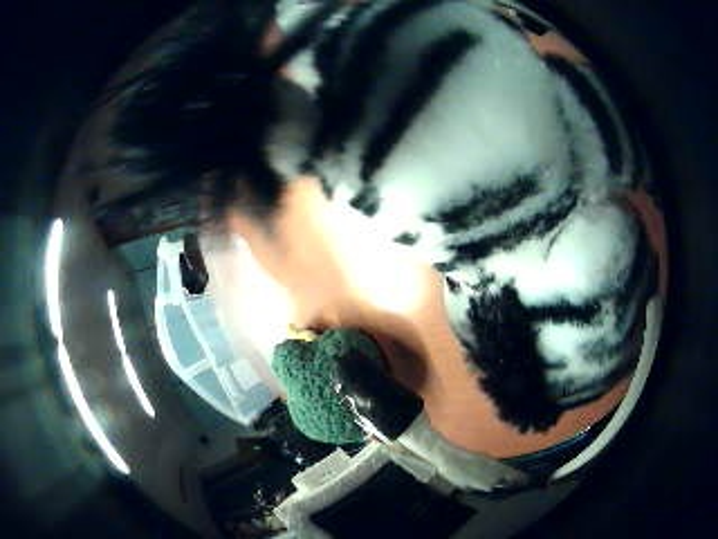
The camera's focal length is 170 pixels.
* **the surface at (x=369, y=252) camera depth (cm):** 13.3
* **the surface at (x=290, y=364) distance to camera (cm):** 11.9
* **the surface at (x=404, y=353) farther than the surface at (x=297, y=376) by (cm):** 2.3
* **the surface at (x=378, y=342) depth (cm):** 15.0
* **the surface at (x=310, y=230) distance to camera (cm):** 17.1
* **the surface at (x=427, y=320) depth (cm):** 11.5
* **3D distance between the surface at (x=427, y=320) and the surface at (x=297, y=376) (cm):** 10.7
